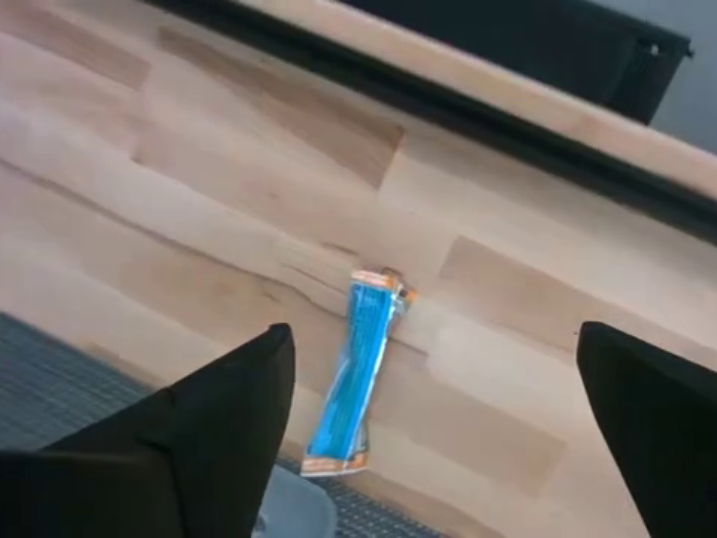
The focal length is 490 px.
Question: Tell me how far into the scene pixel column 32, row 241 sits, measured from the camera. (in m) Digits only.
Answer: 0.366

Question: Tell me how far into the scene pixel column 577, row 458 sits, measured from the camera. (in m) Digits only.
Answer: 0.282

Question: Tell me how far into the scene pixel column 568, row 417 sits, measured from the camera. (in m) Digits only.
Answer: 0.281

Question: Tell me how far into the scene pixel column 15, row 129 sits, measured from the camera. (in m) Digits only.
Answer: 0.358

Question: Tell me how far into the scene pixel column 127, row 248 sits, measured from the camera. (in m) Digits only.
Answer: 0.346

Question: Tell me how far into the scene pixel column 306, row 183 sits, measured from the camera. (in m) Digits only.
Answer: 0.307

